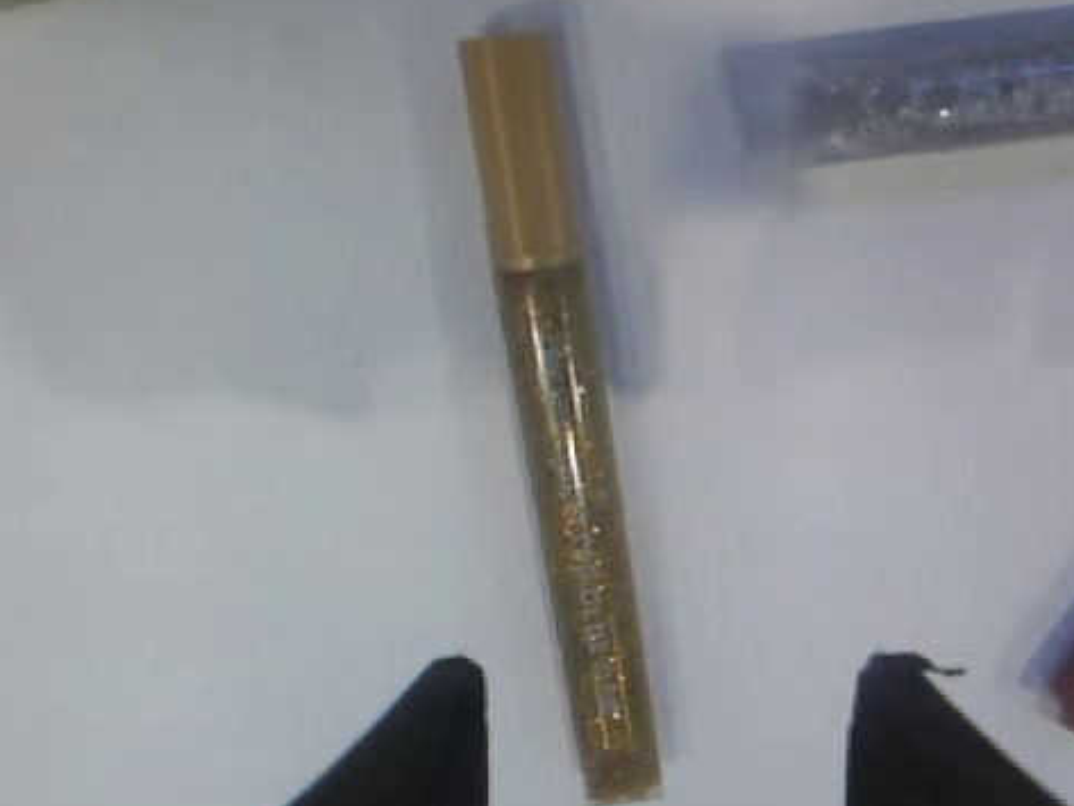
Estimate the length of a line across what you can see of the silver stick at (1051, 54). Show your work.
Actual size ≈ 1.9 cm
Edges: (1046, 10), (1061, 134)
Apparent size = √((1061 - 1046)² + (134 - 10)²) = 125 px
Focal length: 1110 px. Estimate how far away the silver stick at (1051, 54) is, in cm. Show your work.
Depth = focal length × actual size / apparent size = 1110 × 1.9 / 125 = 16.9 cm
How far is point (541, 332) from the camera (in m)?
0.167
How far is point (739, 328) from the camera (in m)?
0.180
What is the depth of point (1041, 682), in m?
0.210
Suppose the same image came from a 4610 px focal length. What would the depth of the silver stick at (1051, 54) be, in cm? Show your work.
Depth = focal length × actual size / apparent size = 4610 × 1.9 / 125 = 70.1 cm
